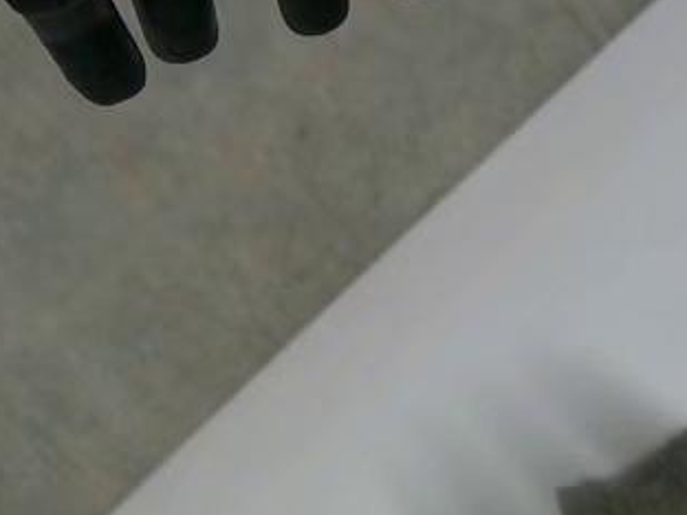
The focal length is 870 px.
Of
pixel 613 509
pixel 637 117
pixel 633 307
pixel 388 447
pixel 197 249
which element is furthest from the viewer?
pixel 197 249

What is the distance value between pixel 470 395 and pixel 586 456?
93mm

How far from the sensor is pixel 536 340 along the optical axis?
14.88 inches

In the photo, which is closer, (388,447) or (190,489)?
(388,447)

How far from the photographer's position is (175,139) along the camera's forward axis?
58.4cm

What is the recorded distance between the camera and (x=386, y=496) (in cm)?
36.6

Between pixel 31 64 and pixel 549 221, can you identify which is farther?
pixel 31 64

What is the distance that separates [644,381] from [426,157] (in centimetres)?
33.8

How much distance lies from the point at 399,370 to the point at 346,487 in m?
0.078

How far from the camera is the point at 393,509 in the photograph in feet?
1.167

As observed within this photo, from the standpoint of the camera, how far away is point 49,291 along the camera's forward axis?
0.593 metres

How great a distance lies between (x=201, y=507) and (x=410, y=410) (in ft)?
0.558

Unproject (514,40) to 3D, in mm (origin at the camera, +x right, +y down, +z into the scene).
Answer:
(120, -152, 607)

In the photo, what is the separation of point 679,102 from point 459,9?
0.627ft

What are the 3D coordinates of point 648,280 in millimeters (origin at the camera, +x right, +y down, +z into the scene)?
(127, 9, 349)

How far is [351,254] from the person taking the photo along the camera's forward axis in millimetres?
621

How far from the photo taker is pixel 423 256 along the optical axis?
56.2 centimetres

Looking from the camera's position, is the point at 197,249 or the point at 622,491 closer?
the point at 622,491

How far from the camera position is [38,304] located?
0.593m

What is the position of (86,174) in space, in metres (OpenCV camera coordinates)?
(-0.162, -0.052, 0.580)

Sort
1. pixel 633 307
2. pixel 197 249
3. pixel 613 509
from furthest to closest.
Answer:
1. pixel 197 249
2. pixel 633 307
3. pixel 613 509

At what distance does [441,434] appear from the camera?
37.4 centimetres

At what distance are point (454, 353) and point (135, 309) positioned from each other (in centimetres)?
26.6
